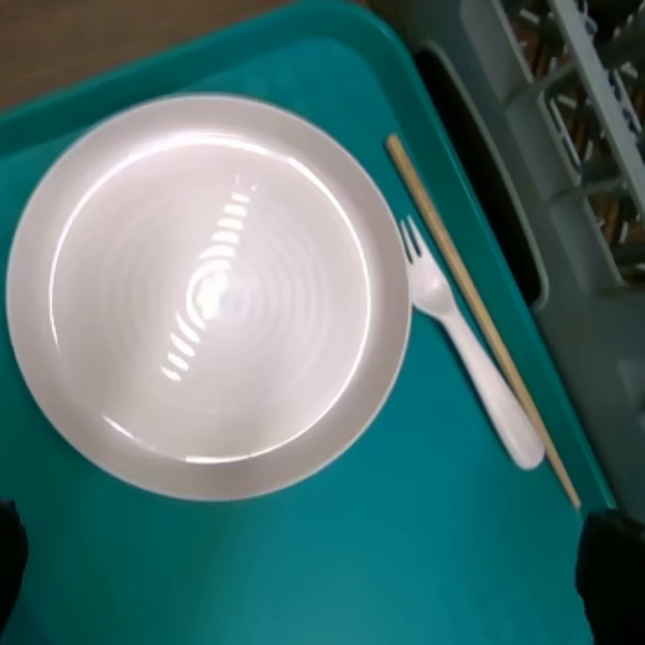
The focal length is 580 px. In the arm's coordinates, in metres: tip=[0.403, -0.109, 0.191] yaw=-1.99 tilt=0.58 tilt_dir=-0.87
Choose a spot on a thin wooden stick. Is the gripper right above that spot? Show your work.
Thin wooden stick: at (395, 144)
Spot straight below the gripper: (189, 415)
Offset right in the image ≈ 0.105 m
Offset up in the image ≈ 0.142 m
Image right, in the arm's axes = (cos(yaw), sin(yaw)) = (cos(-1.99), sin(-1.99)) = (-0.407, -0.913)
Image up, in the arm's axes = (-sin(yaw), cos(yaw)) = (0.913, -0.407)
Move = offset right × image right + offset up × image up = 0.105 × (-0.407, -0.913) + 0.142 × (0.913, -0.407) = (0.087, -0.154) m
Goal = tip + move = (0.403, -0.109) + (0.087, -0.154) = (0.490, -0.263) m
Distance to move = √(0.087² + (-0.154)²) = 0.177 m
Lined up (within 0.02 m)? 0.177 ≥ 0.02, so no
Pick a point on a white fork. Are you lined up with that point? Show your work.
White fork: at (434, 301)
Spot straight below the gripper: (189, 415)
Offset right in the image ≈ 0.128 m
Offset up in the image ≈ 0.058 m
Image right, in the arm's axes = (cos(yaw), sin(yaw)) = (cos(-1.99), sin(-1.99)) = (-0.407, -0.913)
Image up, in the arm's axes = (-sin(yaw), cos(yaw)) = (0.913, -0.407)
Move = offset right × image right + offset up × image up = 0.128 × (-0.407, -0.913) + 0.058 × (0.913, -0.407) = (0.001, -0.140) m
Goal = tip + move = (0.403, -0.109) + (0.001, -0.140) = (0.404, -0.249) m
Distance to move = √(0.001² + (-0.140)²) = 0.140 m
Lined up (within 0.02 m)? 0.140 ≥ 0.02, so no
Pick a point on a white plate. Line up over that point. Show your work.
White plate: at (206, 283)
Spot straight below the gripper: (189, 415)
Offset right in the image ≈ 0.007 m
Offset up in the image ≈ 0.062 m
Image right, in the arm's axes = (cos(yaw), sin(yaw)) = (cos(-1.99), sin(-1.99)) = (-0.407, -0.913)
Image up, in the arm's axes = (-sin(yaw), cos(yaw)) = (0.913, -0.407)
Move = offset right × image right + offset up × image up = 0.007 × (-0.407, -0.913) + 0.062 × (0.913, -0.407) = (0.054, -0.032) m
Goal = tip + move = (0.403, -0.109) + (0.054, -0.032) = (0.457, -0.141) m
Distance to move = √(0.054² + (-0.032)²) = 0.063 m
Lined up already (within 0.02 m)? 0.063 ≥ 0.02, so no
